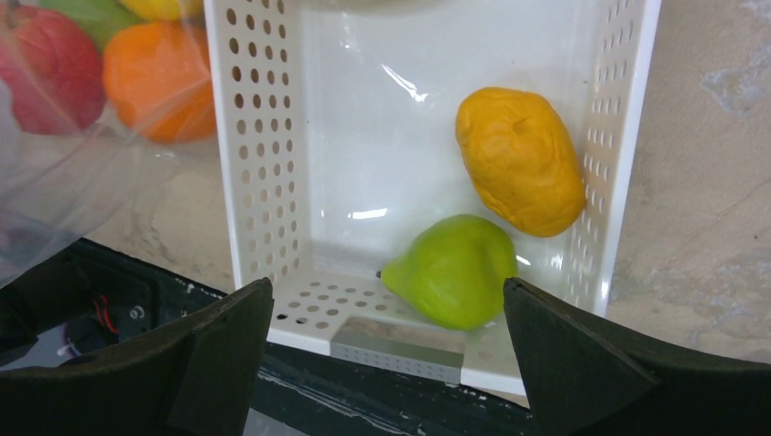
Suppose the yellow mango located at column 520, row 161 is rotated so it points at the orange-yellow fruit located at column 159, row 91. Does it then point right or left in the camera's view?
left

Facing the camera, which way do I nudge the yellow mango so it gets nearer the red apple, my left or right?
right

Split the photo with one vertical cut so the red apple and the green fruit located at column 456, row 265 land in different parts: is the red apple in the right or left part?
left

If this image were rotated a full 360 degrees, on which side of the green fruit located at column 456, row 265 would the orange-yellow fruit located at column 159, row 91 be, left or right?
left

